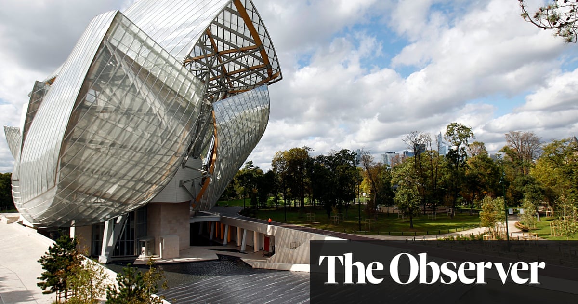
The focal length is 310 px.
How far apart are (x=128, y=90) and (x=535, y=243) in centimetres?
2989

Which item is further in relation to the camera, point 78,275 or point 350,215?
point 350,215

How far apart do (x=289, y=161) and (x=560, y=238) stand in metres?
42.2

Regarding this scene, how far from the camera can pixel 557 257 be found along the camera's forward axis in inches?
742

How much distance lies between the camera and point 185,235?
3247cm

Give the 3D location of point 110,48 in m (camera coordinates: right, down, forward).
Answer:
(-9.53, -5.48, 16.69)

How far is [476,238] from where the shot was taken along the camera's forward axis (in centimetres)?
2416

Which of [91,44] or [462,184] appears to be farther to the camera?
[462,184]

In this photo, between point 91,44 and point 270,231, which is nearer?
point 91,44

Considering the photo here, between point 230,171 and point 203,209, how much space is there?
500 cm

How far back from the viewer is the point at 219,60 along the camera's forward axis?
114 ft

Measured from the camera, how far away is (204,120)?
103ft

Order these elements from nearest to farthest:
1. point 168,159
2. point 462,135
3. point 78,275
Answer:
point 78,275
point 168,159
point 462,135

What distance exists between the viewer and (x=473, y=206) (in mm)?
59250

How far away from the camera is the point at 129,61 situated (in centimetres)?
1764

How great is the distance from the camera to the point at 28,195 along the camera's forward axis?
21.6m

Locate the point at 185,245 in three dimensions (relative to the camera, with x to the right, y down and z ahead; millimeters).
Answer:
(-10787, 9781, 32719)

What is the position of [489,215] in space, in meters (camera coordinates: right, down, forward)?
(16.60, 5.28, 25.94)

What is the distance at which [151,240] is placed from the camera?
2995cm

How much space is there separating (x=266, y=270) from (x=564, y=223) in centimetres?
2394

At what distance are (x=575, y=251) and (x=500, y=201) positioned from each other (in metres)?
9.40

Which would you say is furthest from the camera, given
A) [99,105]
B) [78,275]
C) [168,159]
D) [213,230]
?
[213,230]

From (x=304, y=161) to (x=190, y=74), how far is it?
4179cm
